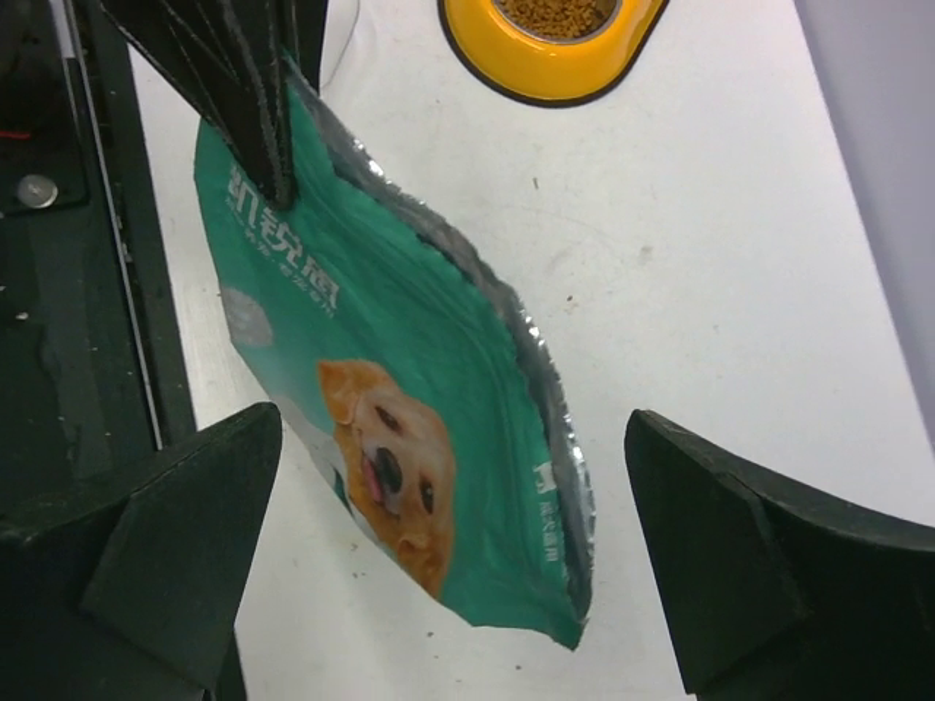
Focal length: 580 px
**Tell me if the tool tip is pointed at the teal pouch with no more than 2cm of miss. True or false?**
False.

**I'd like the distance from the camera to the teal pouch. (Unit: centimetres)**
20

